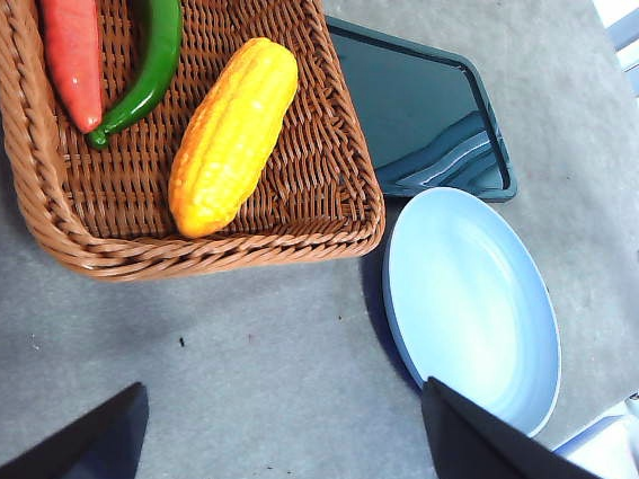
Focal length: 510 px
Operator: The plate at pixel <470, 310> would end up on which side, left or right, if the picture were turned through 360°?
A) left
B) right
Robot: B
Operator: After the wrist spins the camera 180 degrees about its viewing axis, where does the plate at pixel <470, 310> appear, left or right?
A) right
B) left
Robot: B
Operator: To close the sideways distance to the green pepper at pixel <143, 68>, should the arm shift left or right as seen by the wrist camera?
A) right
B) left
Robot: B
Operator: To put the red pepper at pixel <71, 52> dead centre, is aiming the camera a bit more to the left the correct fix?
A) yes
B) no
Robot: A
